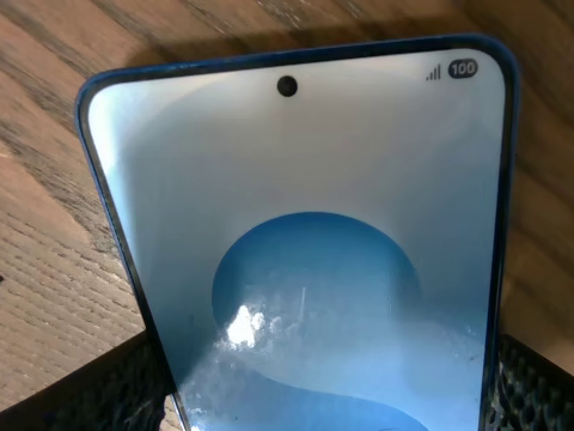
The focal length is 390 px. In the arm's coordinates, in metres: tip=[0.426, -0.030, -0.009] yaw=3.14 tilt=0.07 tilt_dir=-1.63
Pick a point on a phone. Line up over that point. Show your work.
Phone: pixel (301, 168)
Going straight down, the gripper lands at: (326, 353)
Gap right in the picture ≈ -0.005 m
Gap up in the picture ≈ 0.049 m
Picture right, in the arm's axes = (cos(yaw), sin(yaw)) = (cos(3.14), sin(3.14)) = (-1.000, 0.002)
Picture up, in the arm's axes = (-sin(yaw), cos(yaw)) = (-0.002, -1.000)
Move = gap right × picture right + gap up × picture up = -0.005 × (-1.000, 0.002) + 0.049 × (-0.002, -1.000) = (0.005, -0.049) m
Goal = tip + move = (0.426, -0.030) + (0.005, -0.049) = (0.431, -0.079) m
Distance to move = √(0.005² + (-0.049)²) = 0.049 m
Lined up before moving (within 0.02 m)? 0.049 ≥ 0.02, so no
